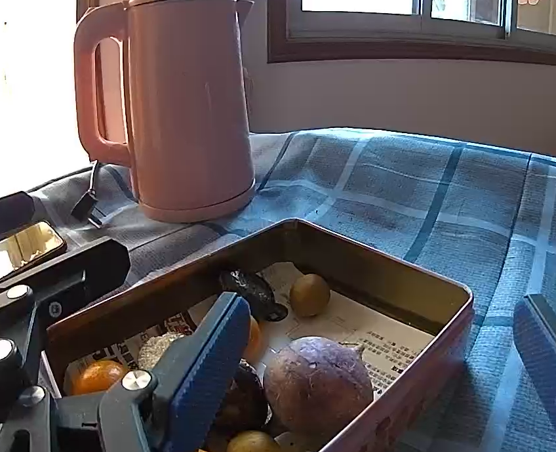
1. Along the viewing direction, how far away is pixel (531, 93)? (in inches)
61 inches
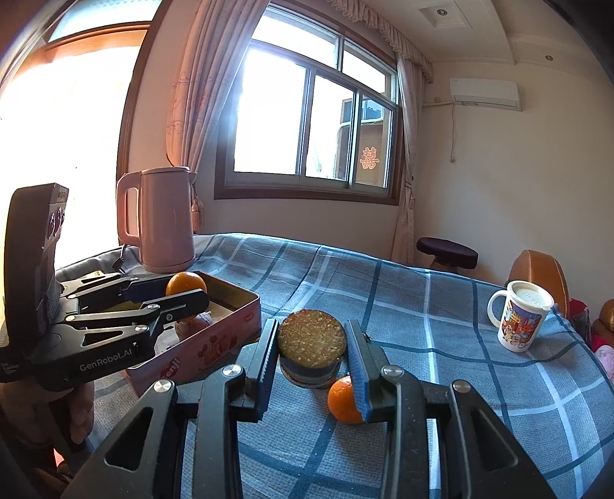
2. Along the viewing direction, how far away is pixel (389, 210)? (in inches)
88 inches
